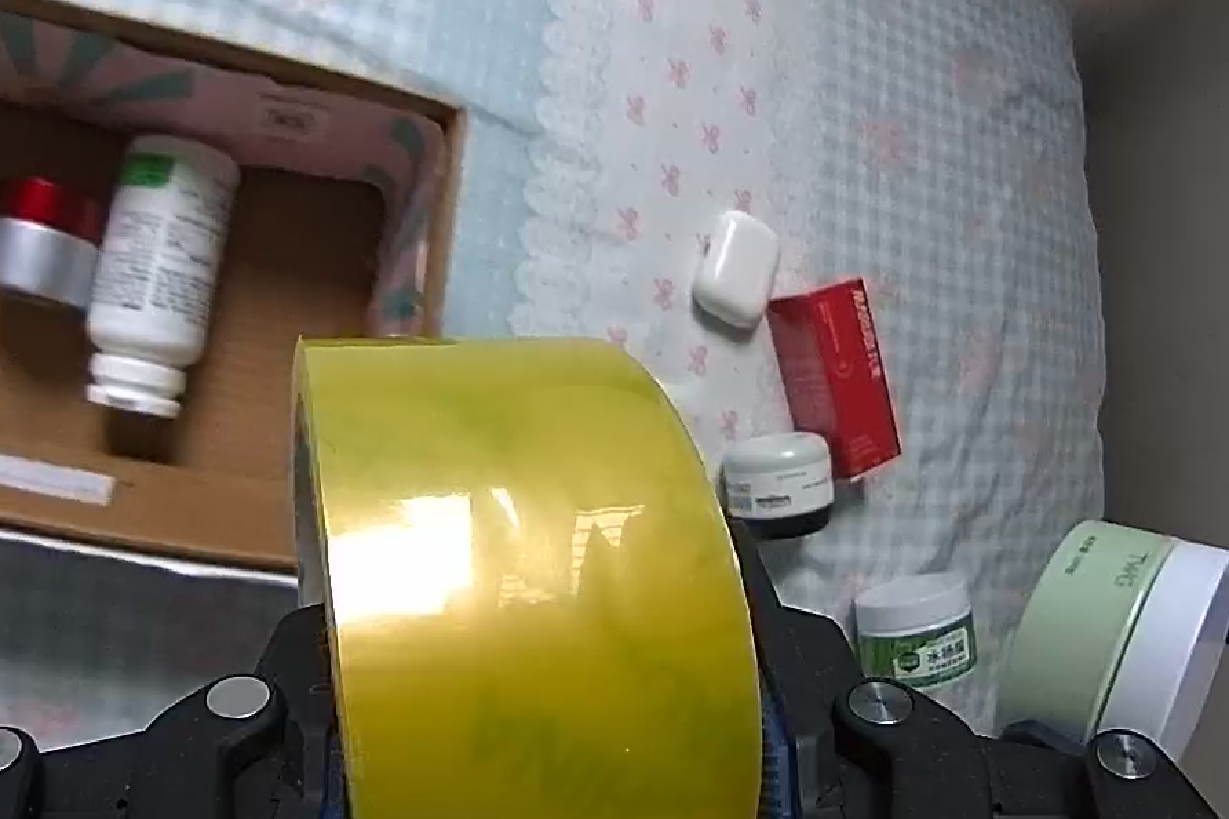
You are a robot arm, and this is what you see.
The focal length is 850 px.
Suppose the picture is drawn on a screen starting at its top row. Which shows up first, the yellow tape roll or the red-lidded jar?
The red-lidded jar
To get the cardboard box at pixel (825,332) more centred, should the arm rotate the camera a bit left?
No
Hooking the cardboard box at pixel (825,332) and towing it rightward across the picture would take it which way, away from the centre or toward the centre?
Away from the centre
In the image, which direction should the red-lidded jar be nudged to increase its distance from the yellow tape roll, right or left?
Left
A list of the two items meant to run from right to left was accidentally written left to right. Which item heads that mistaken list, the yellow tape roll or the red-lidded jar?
The red-lidded jar
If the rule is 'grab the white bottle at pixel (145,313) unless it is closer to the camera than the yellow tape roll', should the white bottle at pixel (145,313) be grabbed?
Yes
